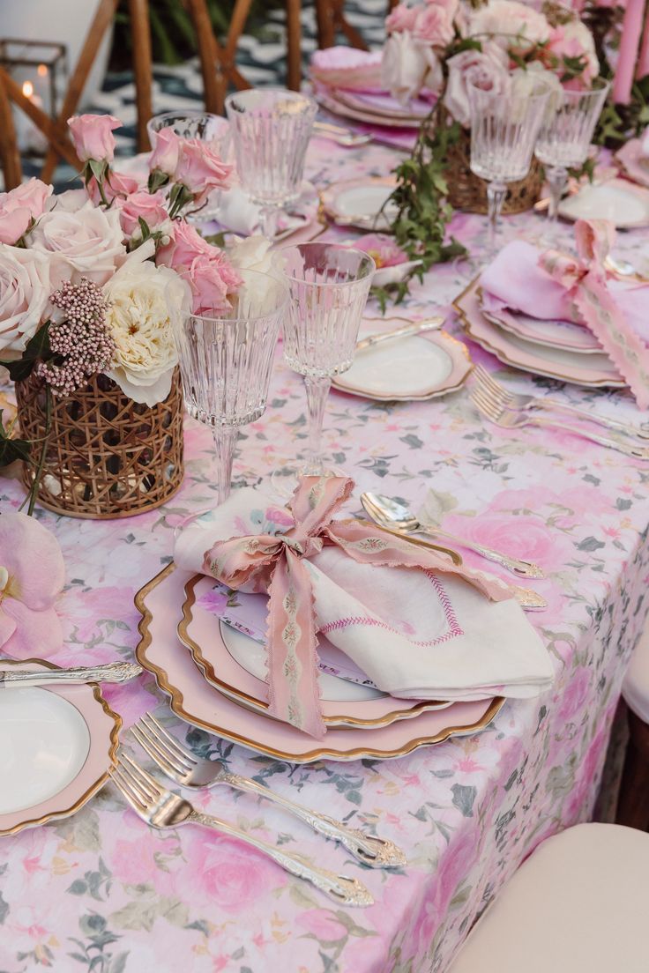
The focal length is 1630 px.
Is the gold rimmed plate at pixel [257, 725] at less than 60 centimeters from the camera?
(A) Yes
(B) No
(B)
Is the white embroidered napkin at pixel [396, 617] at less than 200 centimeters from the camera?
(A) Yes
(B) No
(A)
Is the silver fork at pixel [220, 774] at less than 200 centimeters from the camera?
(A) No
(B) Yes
(B)
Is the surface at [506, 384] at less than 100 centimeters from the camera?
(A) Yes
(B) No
(B)
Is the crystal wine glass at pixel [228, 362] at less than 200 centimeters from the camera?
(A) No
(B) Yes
(B)
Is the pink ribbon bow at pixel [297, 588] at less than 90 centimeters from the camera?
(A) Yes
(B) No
(B)
